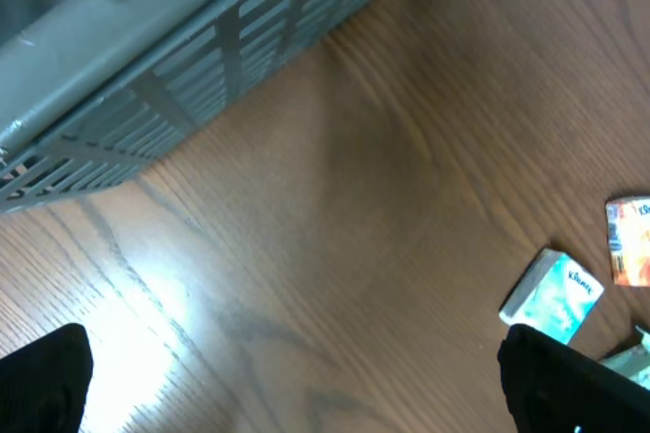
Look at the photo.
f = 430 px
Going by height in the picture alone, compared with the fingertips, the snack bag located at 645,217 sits higher.
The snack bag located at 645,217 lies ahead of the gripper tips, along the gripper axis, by 9 inches.
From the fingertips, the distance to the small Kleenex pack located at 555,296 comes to 13 inches.
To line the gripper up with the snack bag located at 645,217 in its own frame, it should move 12 inches right and 4 inches down.
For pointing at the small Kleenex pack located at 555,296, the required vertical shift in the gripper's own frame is down.
